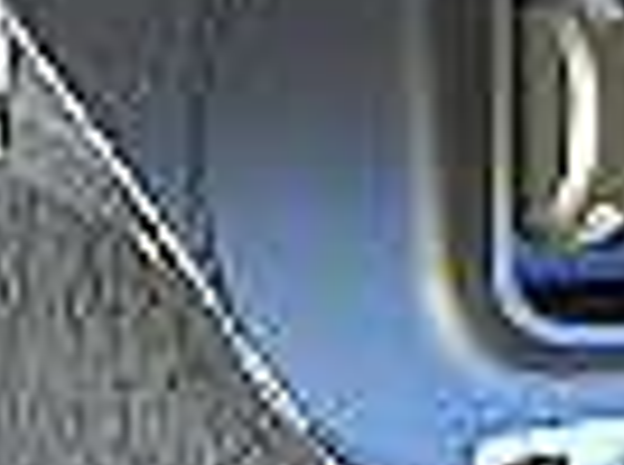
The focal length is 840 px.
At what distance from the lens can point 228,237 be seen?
0.396 meters

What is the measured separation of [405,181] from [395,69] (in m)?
0.055

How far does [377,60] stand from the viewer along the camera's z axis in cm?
40.7

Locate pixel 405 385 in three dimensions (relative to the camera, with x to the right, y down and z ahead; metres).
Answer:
(0.046, 0.075, 0.414)

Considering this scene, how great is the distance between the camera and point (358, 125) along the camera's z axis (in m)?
0.405

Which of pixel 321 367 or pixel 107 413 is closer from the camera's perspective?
pixel 321 367

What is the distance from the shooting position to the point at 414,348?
41.4 centimetres

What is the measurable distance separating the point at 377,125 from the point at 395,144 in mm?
13

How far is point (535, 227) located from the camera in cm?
39.7

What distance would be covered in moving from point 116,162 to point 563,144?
201 millimetres

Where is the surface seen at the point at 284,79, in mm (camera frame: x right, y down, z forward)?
(-13, -74, 400)

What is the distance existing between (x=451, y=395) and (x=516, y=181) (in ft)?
0.364

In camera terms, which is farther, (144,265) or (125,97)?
(144,265)

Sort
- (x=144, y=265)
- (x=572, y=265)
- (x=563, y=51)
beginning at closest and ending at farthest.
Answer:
1. (x=563, y=51)
2. (x=572, y=265)
3. (x=144, y=265)

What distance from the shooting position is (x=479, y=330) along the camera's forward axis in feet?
1.364

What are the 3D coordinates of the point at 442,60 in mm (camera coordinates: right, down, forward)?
(63, -84, 400)

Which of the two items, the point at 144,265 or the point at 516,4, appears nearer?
the point at 516,4

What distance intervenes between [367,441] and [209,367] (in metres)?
0.332

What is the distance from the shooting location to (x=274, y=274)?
401 millimetres

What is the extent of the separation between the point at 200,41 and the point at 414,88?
106 millimetres

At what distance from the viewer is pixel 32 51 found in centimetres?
37.3

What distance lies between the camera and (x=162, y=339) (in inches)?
28.05

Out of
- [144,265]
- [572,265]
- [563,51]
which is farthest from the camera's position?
[144,265]
